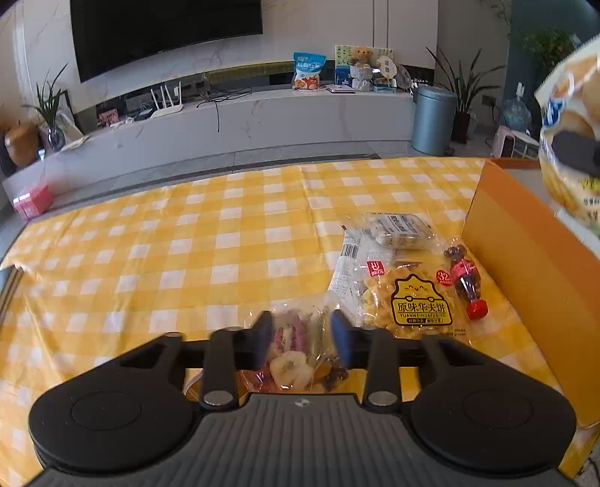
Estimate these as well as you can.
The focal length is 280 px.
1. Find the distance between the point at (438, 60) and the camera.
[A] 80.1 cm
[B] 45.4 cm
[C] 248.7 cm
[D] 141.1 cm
D
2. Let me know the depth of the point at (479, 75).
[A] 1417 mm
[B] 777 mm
A
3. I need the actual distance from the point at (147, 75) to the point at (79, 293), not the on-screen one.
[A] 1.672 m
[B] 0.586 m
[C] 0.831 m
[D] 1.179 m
A
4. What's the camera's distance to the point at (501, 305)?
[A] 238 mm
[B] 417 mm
A
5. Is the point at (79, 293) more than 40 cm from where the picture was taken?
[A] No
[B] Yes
A
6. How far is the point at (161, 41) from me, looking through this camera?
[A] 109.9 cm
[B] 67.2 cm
A
